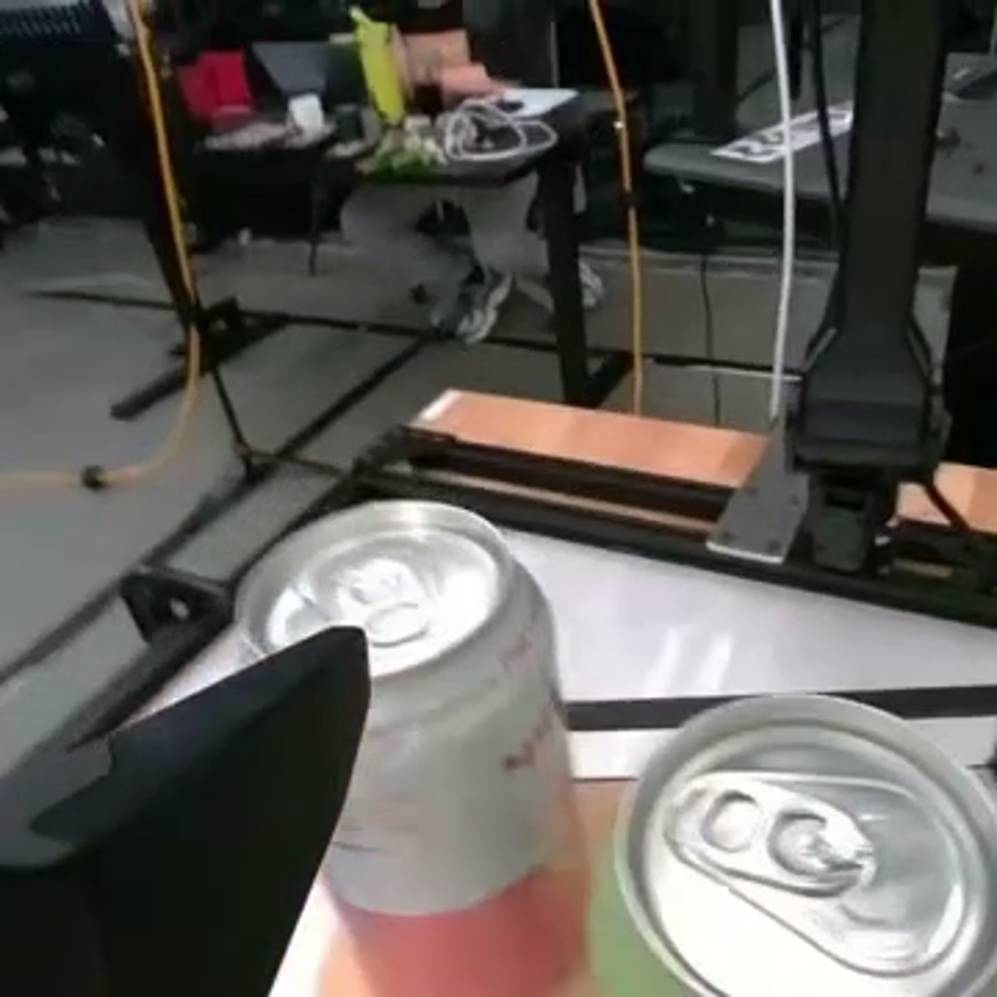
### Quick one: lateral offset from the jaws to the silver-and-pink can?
Left 0.040 metres

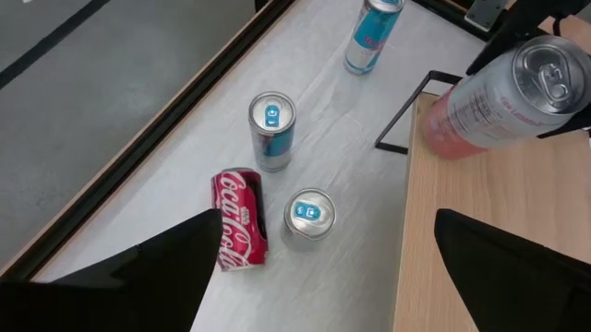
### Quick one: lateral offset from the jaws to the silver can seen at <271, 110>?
Left 0.039 metres

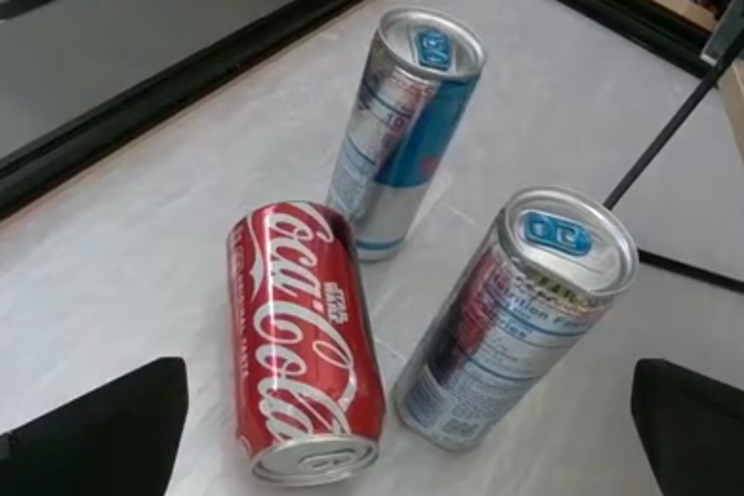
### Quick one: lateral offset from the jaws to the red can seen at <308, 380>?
Left 0.026 metres

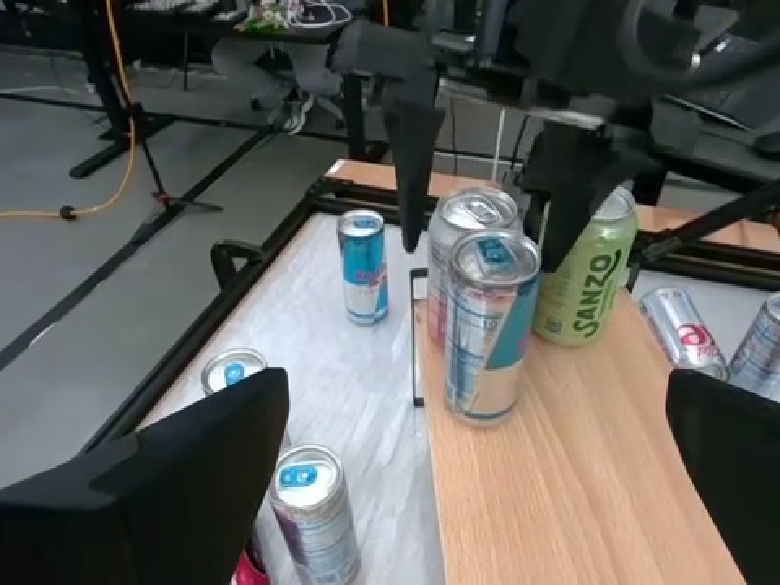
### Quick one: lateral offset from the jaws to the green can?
Right 0.099 metres

